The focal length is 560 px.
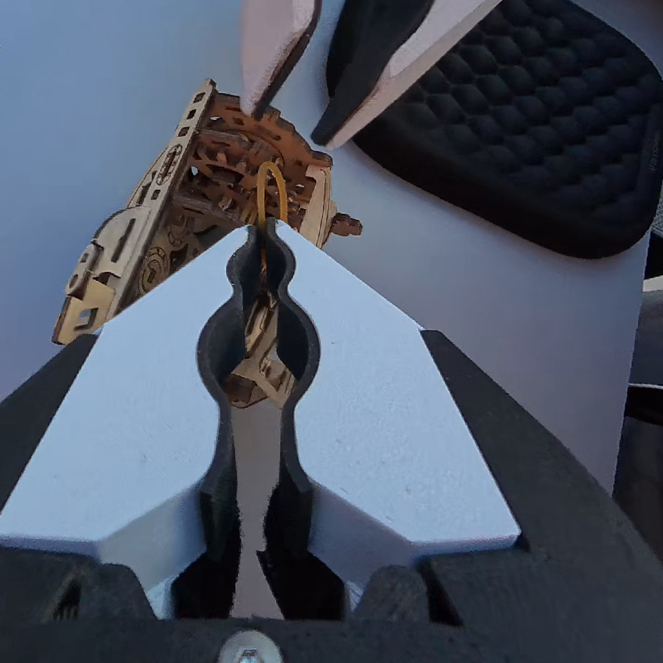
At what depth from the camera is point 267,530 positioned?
0.217 metres

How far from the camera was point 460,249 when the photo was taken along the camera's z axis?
0.265 m

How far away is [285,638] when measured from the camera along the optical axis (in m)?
0.055

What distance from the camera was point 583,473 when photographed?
78 millimetres

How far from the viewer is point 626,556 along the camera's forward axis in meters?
0.070

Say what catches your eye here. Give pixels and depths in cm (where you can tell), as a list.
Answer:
- small wooden model (180, 196): 14.7 cm
- yellow rubber band (274, 187)
- black padded mat (524, 120): 26.4 cm

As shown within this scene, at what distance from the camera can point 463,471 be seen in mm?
77

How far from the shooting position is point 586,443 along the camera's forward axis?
11.13 inches

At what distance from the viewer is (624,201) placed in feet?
0.923
